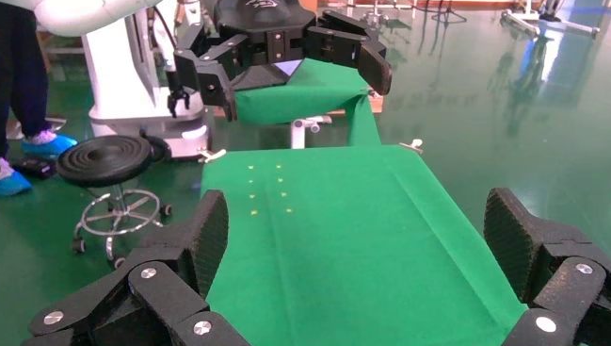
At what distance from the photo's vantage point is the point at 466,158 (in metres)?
2.23

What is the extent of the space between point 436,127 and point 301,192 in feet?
6.05

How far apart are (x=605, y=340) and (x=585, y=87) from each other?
12.023ft

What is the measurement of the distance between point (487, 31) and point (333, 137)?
3.12m

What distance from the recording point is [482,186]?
79.22 inches

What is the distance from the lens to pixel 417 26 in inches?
178.47

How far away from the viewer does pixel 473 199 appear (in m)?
1.93

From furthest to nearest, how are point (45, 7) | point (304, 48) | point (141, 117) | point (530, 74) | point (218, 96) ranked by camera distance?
point (530, 74) > point (141, 117) > point (45, 7) > point (304, 48) > point (218, 96)

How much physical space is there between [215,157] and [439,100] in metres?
2.23

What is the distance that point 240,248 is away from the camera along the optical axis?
2.552 feet

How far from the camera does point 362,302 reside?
67.3 centimetres

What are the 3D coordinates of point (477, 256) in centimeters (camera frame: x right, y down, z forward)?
(32.7, 15.9, 75.7)

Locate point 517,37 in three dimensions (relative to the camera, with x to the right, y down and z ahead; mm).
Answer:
(2216, -1418, 4152)

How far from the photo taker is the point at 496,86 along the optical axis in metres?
3.08

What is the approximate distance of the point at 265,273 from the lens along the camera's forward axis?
0.73 m

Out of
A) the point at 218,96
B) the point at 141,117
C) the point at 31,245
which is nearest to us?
the point at 218,96

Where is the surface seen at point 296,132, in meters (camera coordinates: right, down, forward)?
(-0.034, -0.159, 1.627)

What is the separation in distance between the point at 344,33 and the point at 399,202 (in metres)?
0.65

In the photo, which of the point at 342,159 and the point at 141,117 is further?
the point at 141,117

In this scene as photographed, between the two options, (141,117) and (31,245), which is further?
(141,117)

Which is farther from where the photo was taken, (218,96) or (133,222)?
(133,222)

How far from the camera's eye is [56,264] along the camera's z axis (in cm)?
148.4

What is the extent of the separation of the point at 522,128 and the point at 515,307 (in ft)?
7.10
